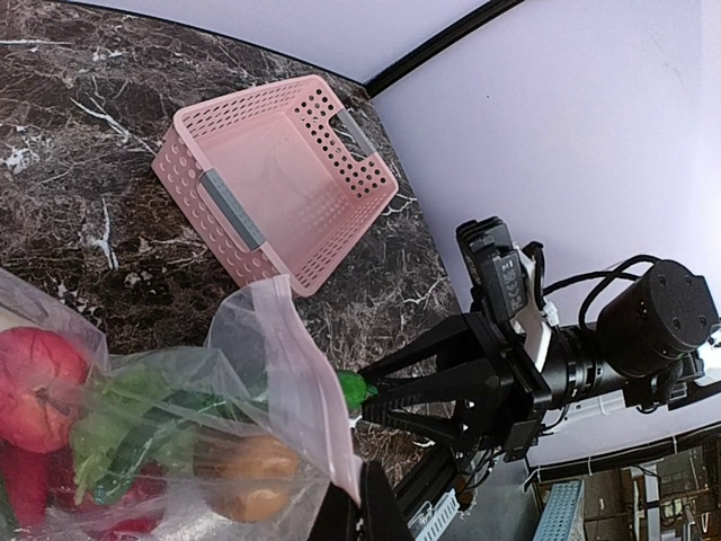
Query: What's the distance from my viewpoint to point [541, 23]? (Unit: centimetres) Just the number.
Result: 63.6
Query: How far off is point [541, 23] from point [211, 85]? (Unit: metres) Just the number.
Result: 0.680
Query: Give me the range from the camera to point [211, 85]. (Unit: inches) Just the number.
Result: 18.0
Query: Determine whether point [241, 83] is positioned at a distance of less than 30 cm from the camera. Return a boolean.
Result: false
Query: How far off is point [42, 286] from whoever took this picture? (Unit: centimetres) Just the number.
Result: 23.9
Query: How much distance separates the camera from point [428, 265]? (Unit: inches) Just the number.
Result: 28.6
